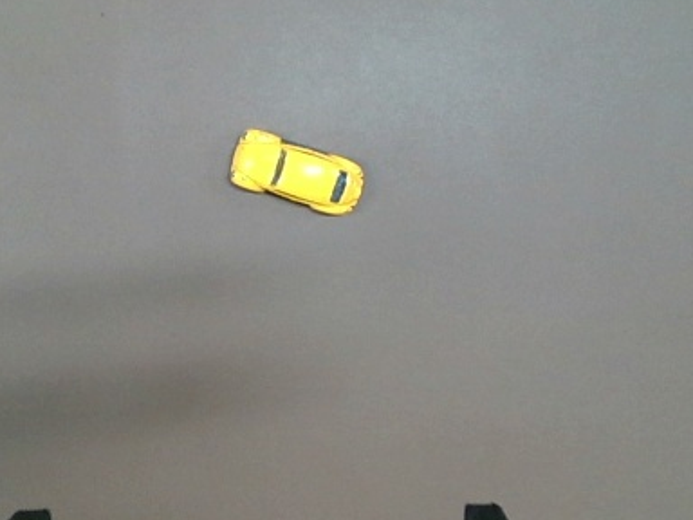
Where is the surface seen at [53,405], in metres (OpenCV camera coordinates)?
(-0.248, 0.123, 0.575)

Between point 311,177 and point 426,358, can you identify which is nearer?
point 311,177

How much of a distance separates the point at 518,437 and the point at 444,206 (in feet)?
0.700

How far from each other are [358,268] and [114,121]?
0.754 feet

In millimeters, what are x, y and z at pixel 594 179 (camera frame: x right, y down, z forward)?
(205, -67, 590)

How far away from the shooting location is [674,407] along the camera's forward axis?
62.6 centimetres

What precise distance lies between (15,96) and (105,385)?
0.246m

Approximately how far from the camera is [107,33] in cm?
53.8

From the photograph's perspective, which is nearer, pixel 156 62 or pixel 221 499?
pixel 156 62

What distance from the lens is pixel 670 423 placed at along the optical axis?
0.628 metres

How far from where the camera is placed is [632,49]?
57.7 centimetres

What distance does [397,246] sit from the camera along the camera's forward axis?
0.584 m

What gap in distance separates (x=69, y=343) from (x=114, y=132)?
179mm

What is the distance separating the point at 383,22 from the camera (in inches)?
21.93

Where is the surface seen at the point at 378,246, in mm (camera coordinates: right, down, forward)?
(25, -11, 583)

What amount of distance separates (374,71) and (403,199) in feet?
0.346

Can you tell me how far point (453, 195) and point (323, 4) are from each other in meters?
0.185

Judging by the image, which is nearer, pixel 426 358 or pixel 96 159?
pixel 96 159

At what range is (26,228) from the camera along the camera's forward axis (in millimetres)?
553

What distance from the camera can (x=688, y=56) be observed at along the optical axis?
0.582 meters

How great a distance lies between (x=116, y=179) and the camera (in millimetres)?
555
